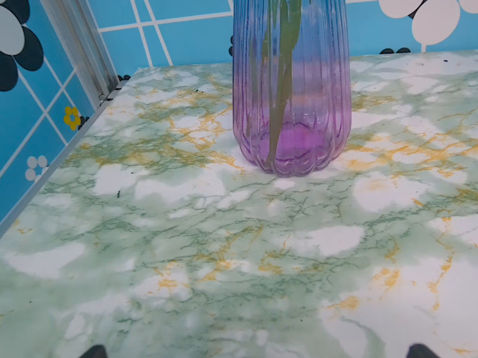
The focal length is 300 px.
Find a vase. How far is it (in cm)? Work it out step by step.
Location: (292, 92)
Edge pixels: (233, 54), (348, 54)
Size in the image = 348 - 233 = 115 px
Actual size ≈ 8.7 cm
Depth = focal length * actual size / size in the image = 300 * 8.7 / 115 = 22.7 cm
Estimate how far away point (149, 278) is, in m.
0.216
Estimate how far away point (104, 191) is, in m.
0.285
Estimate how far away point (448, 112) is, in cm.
31.4
